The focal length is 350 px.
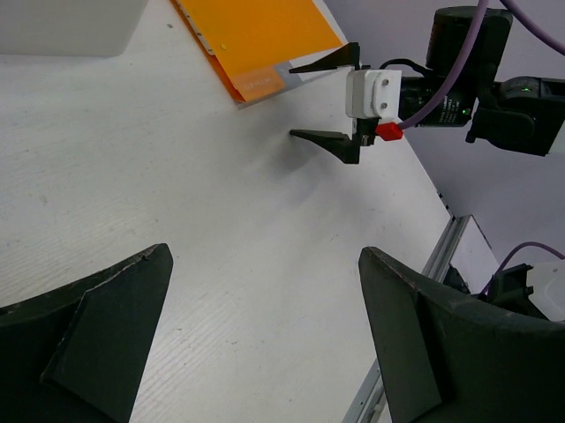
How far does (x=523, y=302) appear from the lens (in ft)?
1.530

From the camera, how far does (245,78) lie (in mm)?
432

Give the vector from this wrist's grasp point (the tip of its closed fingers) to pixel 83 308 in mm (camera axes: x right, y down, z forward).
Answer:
(-42, 6, -65)

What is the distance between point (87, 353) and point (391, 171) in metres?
0.596

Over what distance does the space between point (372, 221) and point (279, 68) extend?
26.3 cm

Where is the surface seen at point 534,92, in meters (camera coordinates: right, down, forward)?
(0.251, -0.119, 0.333)

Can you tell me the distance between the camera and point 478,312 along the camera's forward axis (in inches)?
3.02

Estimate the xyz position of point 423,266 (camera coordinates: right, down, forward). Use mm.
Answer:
(250, 88, 586)

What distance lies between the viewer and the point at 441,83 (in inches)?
14.20

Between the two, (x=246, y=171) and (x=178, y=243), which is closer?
(x=178, y=243)

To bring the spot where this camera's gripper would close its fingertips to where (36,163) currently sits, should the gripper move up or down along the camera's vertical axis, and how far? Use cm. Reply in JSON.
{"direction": "up", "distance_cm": 5.7}

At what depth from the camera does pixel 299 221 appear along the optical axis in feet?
1.424

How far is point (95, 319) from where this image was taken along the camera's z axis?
0.297 ft

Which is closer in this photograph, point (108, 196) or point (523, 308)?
point (108, 196)

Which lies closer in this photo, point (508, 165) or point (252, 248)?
point (252, 248)

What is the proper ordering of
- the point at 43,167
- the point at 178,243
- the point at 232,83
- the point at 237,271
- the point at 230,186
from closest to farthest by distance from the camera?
the point at 43,167, the point at 178,243, the point at 237,271, the point at 230,186, the point at 232,83

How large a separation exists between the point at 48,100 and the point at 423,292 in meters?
0.326

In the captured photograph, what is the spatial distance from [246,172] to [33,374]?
1.138 feet

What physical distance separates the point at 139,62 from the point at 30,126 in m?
0.132

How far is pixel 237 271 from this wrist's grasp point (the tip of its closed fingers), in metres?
0.213

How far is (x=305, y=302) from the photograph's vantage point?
0.400 metres

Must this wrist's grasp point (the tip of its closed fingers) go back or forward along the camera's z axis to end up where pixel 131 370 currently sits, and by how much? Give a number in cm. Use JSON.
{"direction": "back", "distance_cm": 3.6}

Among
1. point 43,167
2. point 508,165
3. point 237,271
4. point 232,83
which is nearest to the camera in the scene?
point 43,167

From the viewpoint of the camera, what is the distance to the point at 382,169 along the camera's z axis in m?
0.599

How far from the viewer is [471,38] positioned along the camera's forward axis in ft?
1.015

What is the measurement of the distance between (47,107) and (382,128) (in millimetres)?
294

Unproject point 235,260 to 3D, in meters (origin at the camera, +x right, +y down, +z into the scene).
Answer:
(-0.042, 0.047, 0.359)
